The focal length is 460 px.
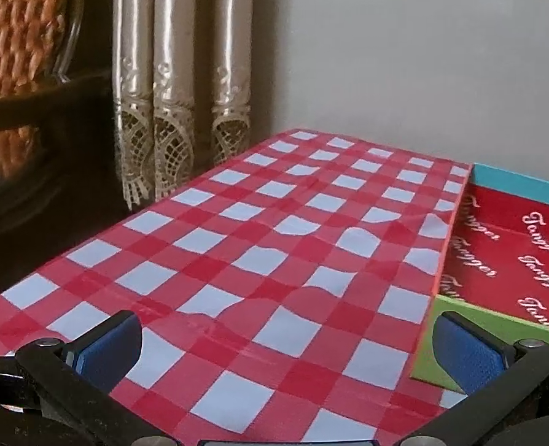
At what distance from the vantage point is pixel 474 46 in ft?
1.799

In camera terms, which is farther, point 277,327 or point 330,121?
point 330,121

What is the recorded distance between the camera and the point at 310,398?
0.222m

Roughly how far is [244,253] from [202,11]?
0.427 meters

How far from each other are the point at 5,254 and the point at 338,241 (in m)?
0.530

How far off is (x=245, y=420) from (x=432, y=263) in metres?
0.200

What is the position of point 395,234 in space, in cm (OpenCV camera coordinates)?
(10.2, 1.0, 38.1)

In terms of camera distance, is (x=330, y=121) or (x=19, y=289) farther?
(x=330, y=121)

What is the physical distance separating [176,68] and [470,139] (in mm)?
423

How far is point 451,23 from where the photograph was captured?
55.1 cm

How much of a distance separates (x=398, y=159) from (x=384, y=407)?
0.402m

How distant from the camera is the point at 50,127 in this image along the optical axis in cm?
67.3

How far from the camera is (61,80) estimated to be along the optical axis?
0.662 meters

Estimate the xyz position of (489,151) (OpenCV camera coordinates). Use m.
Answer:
(0.301, -0.099, 0.593)

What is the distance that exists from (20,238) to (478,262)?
63.6 centimetres

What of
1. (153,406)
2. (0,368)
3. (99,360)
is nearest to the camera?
(0,368)

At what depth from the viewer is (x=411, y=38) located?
58.4cm

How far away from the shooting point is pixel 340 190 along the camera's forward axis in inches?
18.33

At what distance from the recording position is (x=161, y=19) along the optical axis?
22.73 inches

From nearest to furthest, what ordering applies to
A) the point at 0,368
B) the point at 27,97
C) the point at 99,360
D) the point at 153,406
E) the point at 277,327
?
the point at 0,368, the point at 99,360, the point at 153,406, the point at 277,327, the point at 27,97

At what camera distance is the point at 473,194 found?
400mm

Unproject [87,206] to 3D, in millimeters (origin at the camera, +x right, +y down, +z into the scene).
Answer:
(-324, -27, 753)

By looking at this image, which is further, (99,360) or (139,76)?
(139,76)
